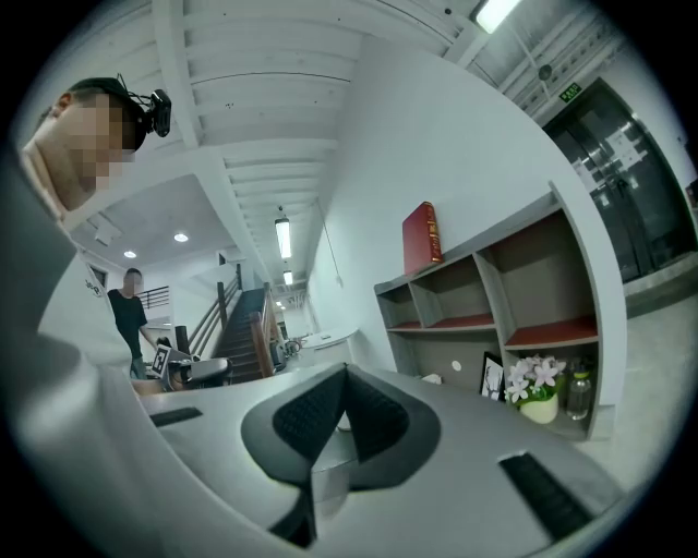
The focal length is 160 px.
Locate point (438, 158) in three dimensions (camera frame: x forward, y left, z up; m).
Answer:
(0.508, -0.350, 0.461)

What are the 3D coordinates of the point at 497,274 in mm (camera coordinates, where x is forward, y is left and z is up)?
(387, -440, 11)

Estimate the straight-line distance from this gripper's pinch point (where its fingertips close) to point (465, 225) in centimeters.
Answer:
61.4

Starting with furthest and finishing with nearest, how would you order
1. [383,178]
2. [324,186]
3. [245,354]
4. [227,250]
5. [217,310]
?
[227,250]
[217,310]
[245,354]
[324,186]
[383,178]

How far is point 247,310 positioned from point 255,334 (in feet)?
8.66

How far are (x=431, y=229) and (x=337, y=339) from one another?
94.6 cm

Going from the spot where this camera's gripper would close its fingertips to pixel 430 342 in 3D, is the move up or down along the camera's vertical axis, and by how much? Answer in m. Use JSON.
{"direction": "down", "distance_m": 0.269}

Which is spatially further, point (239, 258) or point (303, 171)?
point (239, 258)

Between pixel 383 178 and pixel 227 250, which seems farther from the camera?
pixel 227 250

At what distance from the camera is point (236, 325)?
11.751ft

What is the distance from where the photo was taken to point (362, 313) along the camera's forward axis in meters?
1.49

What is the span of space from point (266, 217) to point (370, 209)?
1795 millimetres

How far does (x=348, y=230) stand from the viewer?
4.699 feet

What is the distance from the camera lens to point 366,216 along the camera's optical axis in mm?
1106

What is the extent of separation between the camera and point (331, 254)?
2064mm

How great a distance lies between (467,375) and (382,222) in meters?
0.90

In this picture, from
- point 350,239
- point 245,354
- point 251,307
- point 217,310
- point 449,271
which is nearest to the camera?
point 449,271

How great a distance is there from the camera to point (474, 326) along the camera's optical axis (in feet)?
1.31

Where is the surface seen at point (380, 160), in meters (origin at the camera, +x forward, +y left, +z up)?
(0.834, -0.185, 0.683)

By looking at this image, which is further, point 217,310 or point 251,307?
point 251,307

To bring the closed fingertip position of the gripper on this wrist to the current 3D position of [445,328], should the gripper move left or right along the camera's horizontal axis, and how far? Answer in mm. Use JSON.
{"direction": "right", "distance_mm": 342}

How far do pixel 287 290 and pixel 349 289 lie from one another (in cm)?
427.8

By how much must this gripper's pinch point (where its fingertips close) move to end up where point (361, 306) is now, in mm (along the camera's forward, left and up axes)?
(1387, -127, -215)

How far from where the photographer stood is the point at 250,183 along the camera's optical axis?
60.30 inches

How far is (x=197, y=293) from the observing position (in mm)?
2720

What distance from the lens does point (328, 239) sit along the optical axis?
2017mm

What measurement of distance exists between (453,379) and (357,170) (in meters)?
1.41
